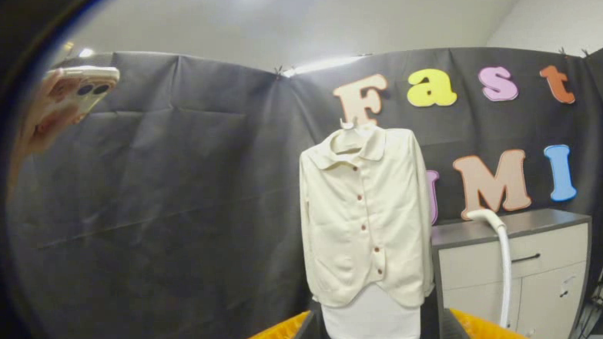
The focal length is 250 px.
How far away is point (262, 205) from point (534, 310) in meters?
1.056

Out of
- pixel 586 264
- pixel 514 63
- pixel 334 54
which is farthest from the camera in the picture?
pixel 334 54

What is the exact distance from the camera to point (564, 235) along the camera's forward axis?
39.7cm

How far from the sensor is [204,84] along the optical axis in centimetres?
92.2

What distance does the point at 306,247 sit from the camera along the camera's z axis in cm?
82.3

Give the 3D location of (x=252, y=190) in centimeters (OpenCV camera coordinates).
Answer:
(-19.1, 8.5, 95.6)

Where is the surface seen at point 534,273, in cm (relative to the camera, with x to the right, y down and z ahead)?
(64.2, 31.8, 42.5)

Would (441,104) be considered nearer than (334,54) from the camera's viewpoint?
Yes

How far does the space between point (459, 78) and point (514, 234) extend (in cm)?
88.9

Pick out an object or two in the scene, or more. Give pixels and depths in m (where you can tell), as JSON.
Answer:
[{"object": "grey cabinet", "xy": [523, 267], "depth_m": 0.445}, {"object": "cream button-up jacket", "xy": [364, 216], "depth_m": 0.728}, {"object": "phone", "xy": [72, 97]}]

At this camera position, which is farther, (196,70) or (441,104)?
(441,104)

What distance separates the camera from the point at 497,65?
89.0 cm

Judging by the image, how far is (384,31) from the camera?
114.2 cm

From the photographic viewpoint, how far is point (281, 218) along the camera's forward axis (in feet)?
3.224

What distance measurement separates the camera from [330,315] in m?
0.729

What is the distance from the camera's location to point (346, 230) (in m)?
0.749

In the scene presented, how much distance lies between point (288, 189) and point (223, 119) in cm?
42.9

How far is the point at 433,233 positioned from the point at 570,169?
83.6 cm
